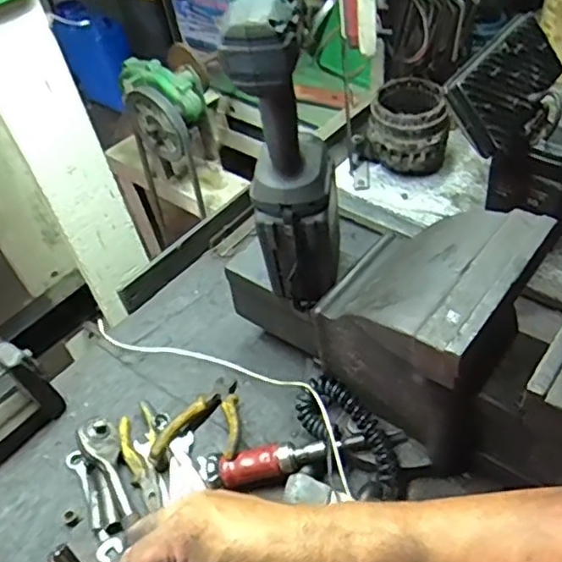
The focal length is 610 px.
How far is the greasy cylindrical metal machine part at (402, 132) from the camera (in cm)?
102.3
